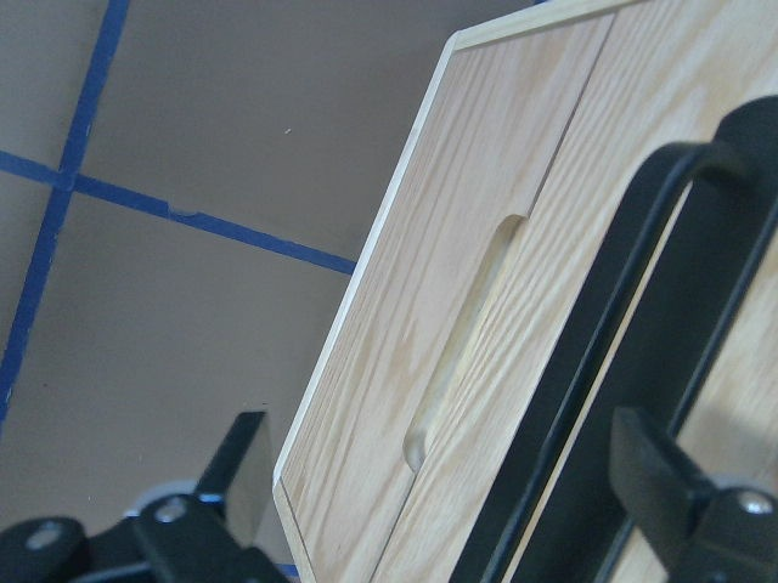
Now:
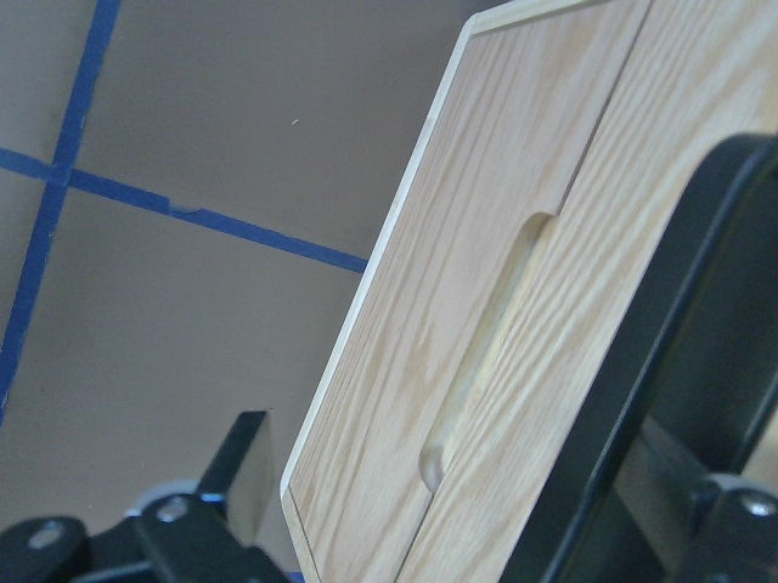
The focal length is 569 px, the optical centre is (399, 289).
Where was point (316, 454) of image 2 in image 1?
[307, 447]
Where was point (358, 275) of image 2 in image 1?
[346, 276]
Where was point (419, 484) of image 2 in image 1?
[404, 466]
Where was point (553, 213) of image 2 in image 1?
[525, 215]
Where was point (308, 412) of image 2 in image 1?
[299, 407]
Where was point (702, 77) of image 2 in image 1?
[651, 93]
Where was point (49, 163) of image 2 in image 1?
[55, 169]
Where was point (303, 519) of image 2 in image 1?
[294, 508]
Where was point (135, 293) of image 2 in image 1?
[135, 292]
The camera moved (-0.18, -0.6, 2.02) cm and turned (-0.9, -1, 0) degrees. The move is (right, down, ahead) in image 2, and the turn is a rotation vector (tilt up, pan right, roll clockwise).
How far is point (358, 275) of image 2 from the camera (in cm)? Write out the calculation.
Same point in image 1: (346, 276)
Lens distortion: small
Without the rotation = (346, 276) rotated by (0.9, 1, 0) degrees = (356, 267)
Disparity in y = 267 - 275 = -8 px, too small to triangulate
Depth ≈ 37.1 cm
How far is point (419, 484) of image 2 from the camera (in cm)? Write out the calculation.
Same point in image 1: (404, 466)
Lens distortion: small
Without the rotation = (404, 466) rotated by (0.9, 1, 0) degrees = (414, 456)
Disparity in y = 456 - 484 = -28 px
Pixels from centre = 456 - 289 = 167 px
Depth = (focal length · move down - pixels from centre · move ahead) / disparity = (569 · (-0.6) - 167 · 2.02) / (-28) = (-341.4 - 337.34) / (-28) = -678.74 / (-28) = 24.2 cm
